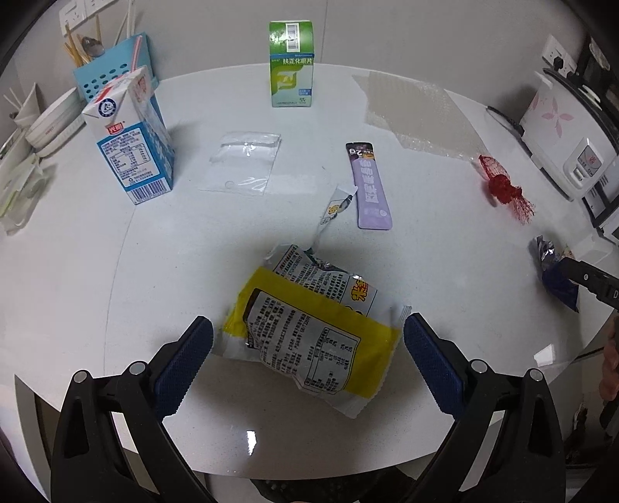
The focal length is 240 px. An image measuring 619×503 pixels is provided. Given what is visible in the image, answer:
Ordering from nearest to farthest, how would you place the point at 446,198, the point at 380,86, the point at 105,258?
the point at 105,258, the point at 446,198, the point at 380,86

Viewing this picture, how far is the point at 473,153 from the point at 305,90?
0.236 meters

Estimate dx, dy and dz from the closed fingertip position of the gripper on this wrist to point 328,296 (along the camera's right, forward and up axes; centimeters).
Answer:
(1.2, -0.3, 1.2)

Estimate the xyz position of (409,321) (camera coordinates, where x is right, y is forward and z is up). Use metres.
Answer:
(0.050, 0.106, -0.033)

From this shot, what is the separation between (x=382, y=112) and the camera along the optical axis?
0.854 feet

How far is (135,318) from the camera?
0.431 ft

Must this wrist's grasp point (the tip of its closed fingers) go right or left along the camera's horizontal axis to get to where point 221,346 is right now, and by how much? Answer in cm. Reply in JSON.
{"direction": "left", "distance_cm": 5.2}

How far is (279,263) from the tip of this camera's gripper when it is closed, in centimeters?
3.3

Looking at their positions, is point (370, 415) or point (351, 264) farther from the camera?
point (351, 264)

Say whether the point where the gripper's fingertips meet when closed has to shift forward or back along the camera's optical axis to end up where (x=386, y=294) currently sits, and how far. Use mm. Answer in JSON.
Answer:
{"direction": "forward", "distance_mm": 22}

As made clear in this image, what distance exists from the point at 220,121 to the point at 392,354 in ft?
0.927

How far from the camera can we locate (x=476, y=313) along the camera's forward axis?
147 mm

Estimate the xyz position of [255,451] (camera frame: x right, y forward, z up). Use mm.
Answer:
(-31, 102, -117)

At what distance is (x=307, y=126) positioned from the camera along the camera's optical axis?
0.231 metres

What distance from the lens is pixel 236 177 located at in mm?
191

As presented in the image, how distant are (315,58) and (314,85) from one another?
120 mm

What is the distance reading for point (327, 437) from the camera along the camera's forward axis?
0.109 meters

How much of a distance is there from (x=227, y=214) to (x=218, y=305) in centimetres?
7.0

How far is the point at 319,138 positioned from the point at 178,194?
0.477ft

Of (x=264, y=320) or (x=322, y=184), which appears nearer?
(x=264, y=320)

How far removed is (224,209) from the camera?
0.575ft

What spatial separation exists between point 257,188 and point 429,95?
0.376 meters

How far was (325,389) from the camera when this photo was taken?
108mm

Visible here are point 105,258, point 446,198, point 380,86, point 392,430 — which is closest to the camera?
point 392,430

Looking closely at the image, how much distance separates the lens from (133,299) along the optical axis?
0.137 m

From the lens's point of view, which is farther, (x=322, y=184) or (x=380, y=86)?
(x=380, y=86)

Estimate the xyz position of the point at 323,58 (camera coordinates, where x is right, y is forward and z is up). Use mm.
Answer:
(30, 329, 360)
